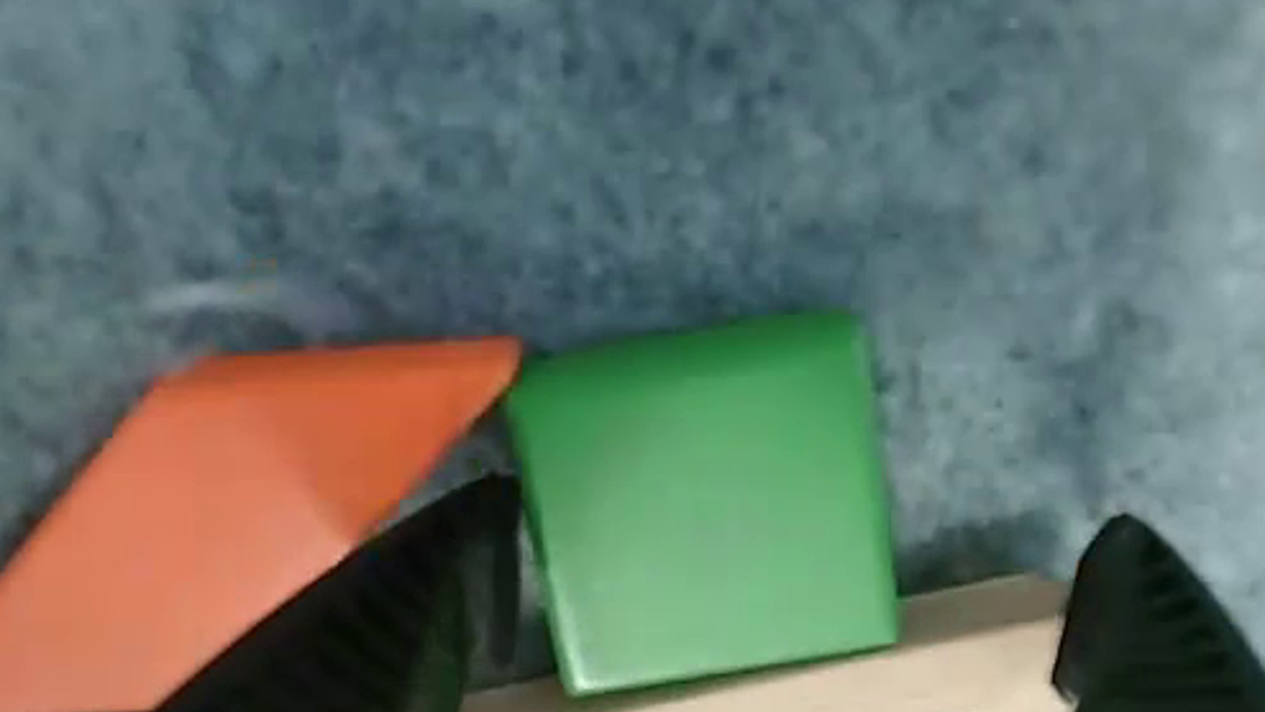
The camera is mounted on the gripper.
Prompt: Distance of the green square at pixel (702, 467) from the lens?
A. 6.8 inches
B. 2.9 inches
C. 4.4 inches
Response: C

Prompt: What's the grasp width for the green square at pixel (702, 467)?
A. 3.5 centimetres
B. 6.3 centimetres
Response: A

